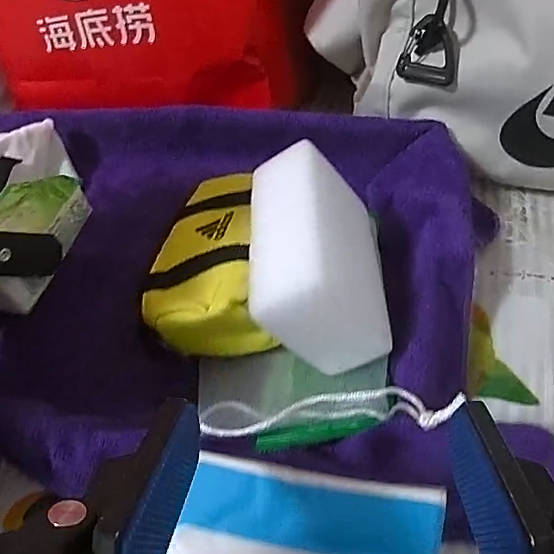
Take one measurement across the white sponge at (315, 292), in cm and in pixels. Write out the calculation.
Physical span ≈ 9.2 cm
Opposite edges: (292, 146), (328, 375)
Apparent span = √((328 - 292)² + (375 - 146)²) = 232 px
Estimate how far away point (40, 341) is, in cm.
23.9
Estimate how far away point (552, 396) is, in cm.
21.5
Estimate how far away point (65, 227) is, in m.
0.24
